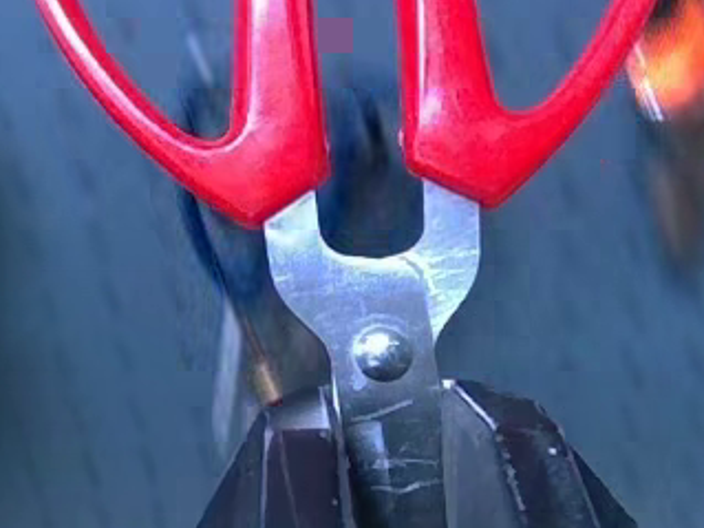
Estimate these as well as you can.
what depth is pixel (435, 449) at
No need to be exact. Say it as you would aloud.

ten centimetres

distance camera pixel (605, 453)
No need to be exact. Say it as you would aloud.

thirty-four centimetres

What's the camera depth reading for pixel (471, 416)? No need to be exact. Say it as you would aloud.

nine centimetres

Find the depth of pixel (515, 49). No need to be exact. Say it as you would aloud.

twenty-nine centimetres

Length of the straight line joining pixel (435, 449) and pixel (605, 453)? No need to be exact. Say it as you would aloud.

twenty-six centimetres

